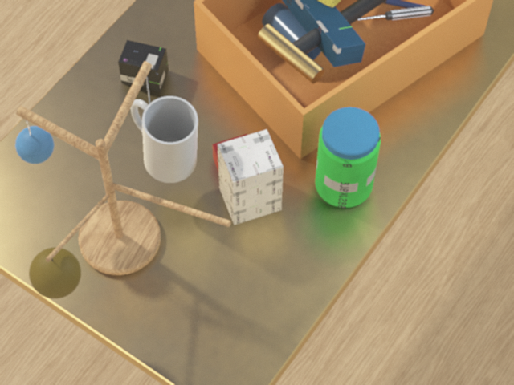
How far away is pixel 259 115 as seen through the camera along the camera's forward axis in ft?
6.091

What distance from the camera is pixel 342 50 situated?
1.752 metres

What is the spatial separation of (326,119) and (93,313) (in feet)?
1.389

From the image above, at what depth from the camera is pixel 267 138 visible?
5.537 ft

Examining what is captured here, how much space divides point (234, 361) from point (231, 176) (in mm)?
255

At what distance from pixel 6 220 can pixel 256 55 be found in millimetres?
470

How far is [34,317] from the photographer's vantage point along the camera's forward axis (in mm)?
2561

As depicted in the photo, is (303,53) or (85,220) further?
(303,53)

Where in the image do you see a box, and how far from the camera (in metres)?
(250,176), 1.657 metres

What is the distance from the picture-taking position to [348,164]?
1663 millimetres

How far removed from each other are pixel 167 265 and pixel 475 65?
1.940 ft

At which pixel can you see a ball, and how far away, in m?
(34,145), 1.595 m

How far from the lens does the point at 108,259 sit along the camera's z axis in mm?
1717

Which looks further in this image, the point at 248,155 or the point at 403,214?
the point at 403,214

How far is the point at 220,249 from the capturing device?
5.712ft

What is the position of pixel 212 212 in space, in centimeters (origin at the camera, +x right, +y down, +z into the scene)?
(-6.5, 2.9, 177.2)

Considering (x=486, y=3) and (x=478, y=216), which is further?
(x=478, y=216)

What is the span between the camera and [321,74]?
1753mm

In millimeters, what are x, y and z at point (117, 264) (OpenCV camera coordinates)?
(-198, 102, 1713)
